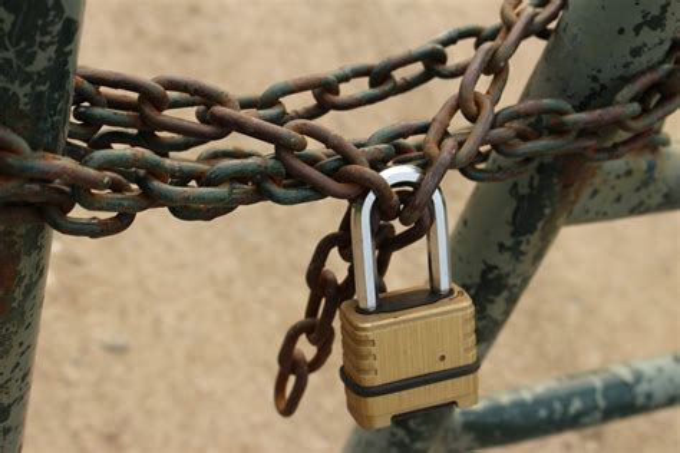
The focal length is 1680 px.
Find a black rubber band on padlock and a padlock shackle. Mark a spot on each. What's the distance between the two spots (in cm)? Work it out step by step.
Black rubber band on padlock: at (408, 380), depth ≈ 70.4 cm
Padlock shackle: at (369, 248), depth ≈ 69.2 cm
Difference across the image ≈ 5.8 cm
Depth difference = 70.4 - 69.2 = 1.2 cm
Straight-line distance = √(difference across the image² + depth difference²) = √(5.8² + 1.2²) = 5.9 cm
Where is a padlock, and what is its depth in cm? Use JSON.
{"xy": [406, 326], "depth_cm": 69.9}
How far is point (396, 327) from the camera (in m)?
0.70
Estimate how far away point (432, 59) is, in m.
0.76
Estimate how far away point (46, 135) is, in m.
0.63
